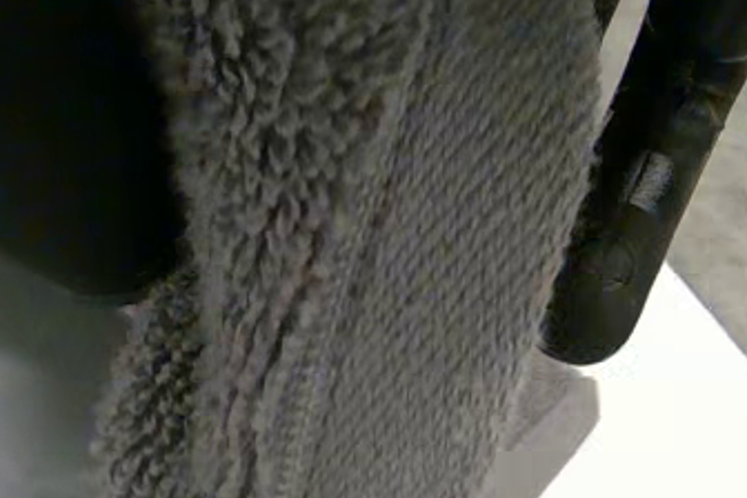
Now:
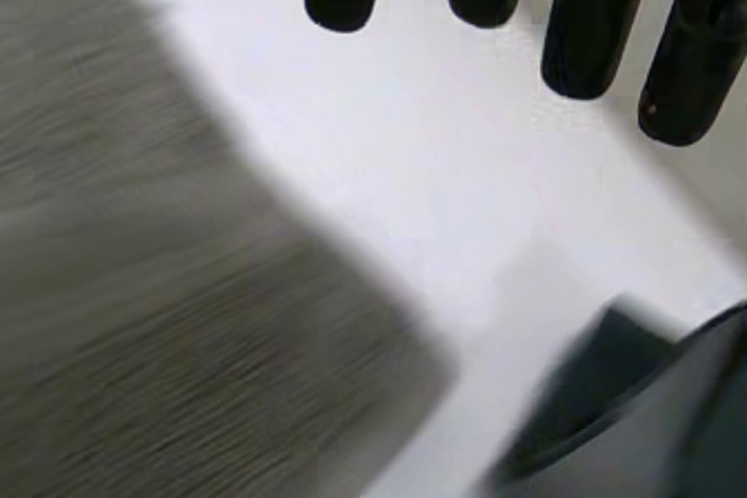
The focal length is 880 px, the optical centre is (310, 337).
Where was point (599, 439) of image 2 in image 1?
out of view
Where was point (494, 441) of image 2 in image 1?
out of view
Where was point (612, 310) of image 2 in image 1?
out of view
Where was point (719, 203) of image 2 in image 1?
out of view
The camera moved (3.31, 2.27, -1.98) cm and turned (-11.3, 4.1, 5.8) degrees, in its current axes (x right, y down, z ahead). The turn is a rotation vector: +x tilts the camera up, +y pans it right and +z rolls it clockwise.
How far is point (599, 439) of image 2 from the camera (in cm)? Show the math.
In image 1: out of view, so can't triangulate
Depth ≈ 24.7 cm
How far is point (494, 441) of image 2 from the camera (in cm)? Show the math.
In image 1: out of view, so can't triangulate
Depth ≈ 29.6 cm
